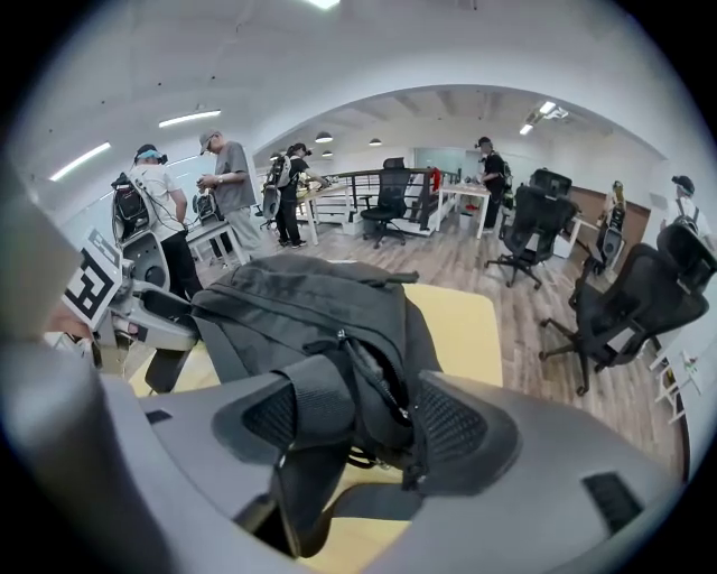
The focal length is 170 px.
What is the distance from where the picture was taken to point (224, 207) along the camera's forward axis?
3.905 feet

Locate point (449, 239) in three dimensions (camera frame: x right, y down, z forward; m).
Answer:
(1.355, -0.757, 2.394)

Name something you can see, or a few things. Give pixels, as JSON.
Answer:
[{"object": "padded shoulder strap", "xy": [306, 431]}]

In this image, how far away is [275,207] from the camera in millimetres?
1926

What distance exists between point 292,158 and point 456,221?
3.201 metres

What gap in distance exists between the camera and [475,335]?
22.8 centimetres

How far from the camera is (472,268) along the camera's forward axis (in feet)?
5.607

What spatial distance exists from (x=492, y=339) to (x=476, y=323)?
0.037 meters

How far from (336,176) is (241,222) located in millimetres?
1849

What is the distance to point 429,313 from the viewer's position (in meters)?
0.278

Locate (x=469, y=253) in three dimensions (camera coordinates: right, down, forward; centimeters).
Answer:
(142.1, -45.2, 198.9)

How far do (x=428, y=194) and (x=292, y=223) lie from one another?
2.048 meters

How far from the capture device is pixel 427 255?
2009 millimetres

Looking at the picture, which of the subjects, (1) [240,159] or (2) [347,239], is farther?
(2) [347,239]

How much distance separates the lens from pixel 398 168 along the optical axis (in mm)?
1988

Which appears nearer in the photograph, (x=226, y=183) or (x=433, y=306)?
(x=433, y=306)

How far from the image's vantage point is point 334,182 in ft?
8.387

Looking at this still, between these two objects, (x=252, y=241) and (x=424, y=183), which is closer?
(x=252, y=241)
